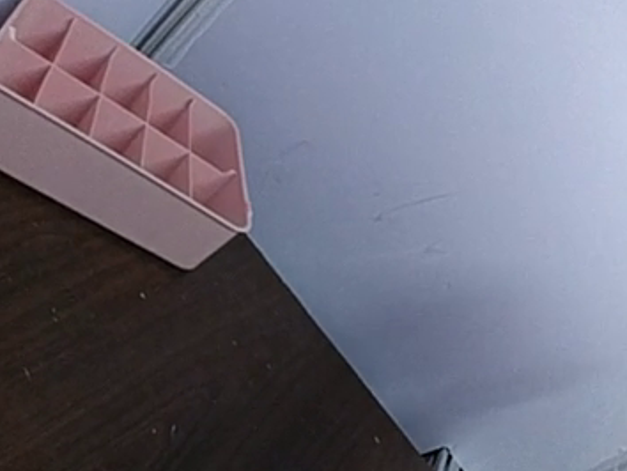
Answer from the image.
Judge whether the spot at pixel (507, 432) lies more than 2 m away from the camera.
no
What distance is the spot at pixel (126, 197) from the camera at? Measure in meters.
0.528 m
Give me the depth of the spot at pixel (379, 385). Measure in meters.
0.817 m
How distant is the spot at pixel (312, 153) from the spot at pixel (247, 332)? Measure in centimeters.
28.3 cm
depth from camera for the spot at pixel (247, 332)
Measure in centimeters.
62.5 cm
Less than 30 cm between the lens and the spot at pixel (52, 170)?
no
